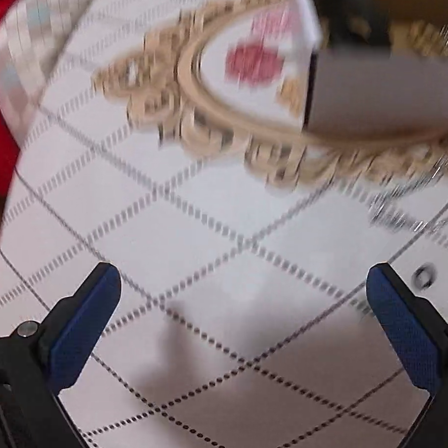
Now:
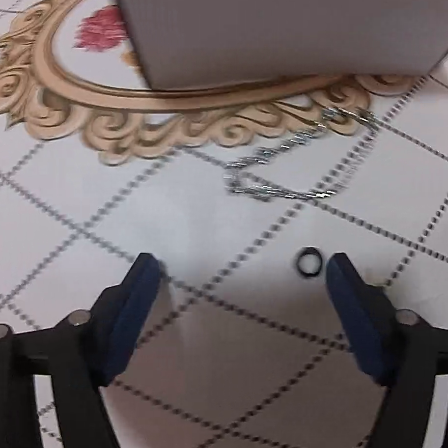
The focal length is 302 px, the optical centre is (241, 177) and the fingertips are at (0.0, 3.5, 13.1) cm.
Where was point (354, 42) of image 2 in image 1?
out of view
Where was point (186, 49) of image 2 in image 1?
[350, 105]
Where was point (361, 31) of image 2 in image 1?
out of view
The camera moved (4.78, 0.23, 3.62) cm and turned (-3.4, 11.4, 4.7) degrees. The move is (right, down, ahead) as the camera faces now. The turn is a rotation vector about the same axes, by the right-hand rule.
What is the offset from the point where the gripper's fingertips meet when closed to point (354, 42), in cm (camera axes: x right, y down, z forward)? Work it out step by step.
Same point in image 1: out of view, so can't triangulate
Depth by eye: about 12.9 cm
Right of the camera: about 5.5 cm
Down from the camera: about -6.5 cm
Offset = (right, down, depth) - fingertips = (5.5, -6.5, 12.9) - (0.0, 3.5, 13.1) = (5.5, -10.0, -0.2) cm
Between the fingers? no
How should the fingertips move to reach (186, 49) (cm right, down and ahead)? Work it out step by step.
Same point in image 1: (350, 105)
Lens distortion: too large to triangulate
Depth by eye: about 12.2 cm
Right of the camera: about -2.4 cm
Down from the camera: about -5.6 cm
Offset = (right, down, depth) - fingertips = (-2.4, -5.6, 12.2) - (0.0, 3.5, 13.1) = (-2.4, -9.1, -0.9) cm
Between the fingers? no
